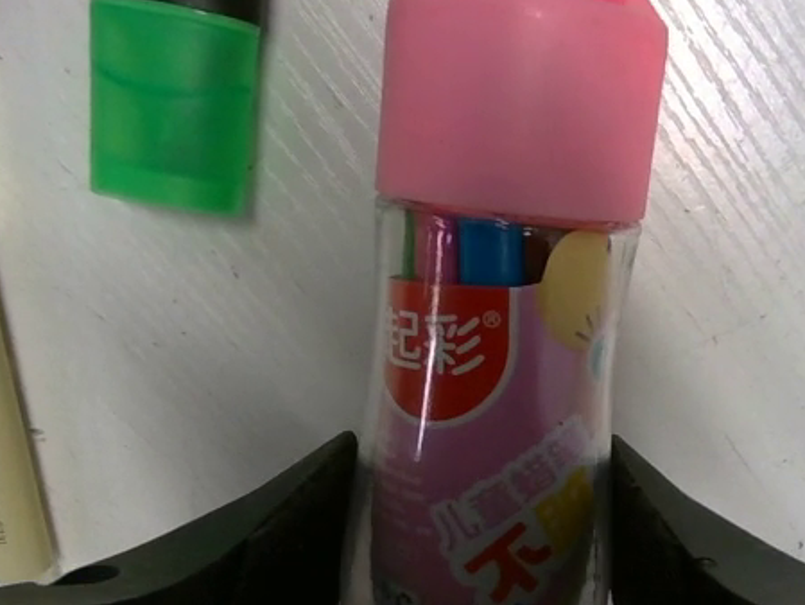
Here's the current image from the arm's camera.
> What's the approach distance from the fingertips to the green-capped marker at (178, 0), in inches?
1.2 in.
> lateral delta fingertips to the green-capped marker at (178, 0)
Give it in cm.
Left by 4.5 cm.
